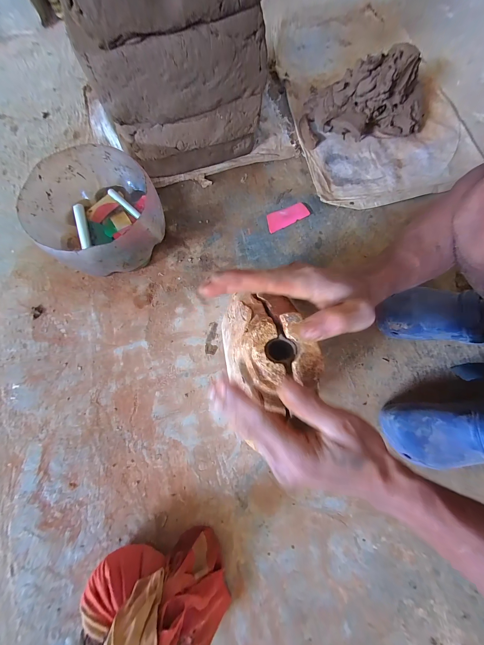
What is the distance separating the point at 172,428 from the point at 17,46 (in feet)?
4.14

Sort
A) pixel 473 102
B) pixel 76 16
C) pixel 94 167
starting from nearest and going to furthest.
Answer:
1. pixel 76 16
2. pixel 94 167
3. pixel 473 102

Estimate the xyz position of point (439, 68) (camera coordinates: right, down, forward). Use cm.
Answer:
(56.8, -73.1, 62.2)

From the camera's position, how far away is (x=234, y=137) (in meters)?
0.49

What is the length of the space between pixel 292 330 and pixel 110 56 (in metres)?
0.48

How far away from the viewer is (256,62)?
387 mm

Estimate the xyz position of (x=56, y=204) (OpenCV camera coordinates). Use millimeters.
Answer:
(-403, -257, 470)

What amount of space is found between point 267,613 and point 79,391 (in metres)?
0.51

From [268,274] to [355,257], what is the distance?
0.41m

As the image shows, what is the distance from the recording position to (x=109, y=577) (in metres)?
0.32

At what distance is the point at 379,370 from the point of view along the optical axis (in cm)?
45.2

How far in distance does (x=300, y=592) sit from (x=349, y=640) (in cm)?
9.2

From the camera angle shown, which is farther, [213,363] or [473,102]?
[473,102]

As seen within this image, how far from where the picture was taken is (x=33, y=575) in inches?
14.16

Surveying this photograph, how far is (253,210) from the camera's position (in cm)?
53.9

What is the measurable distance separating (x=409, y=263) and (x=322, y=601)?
0.54 m

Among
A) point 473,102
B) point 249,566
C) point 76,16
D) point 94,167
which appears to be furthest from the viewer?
point 473,102

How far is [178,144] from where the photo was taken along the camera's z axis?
46.6 cm

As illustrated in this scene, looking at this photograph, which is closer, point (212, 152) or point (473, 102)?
point (212, 152)

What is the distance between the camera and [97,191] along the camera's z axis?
1.694 feet

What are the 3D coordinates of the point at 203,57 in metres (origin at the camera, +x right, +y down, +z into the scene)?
(-0.062, -0.432, 0.353)

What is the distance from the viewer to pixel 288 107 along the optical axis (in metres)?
0.60

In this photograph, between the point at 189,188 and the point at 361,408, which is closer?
the point at 361,408
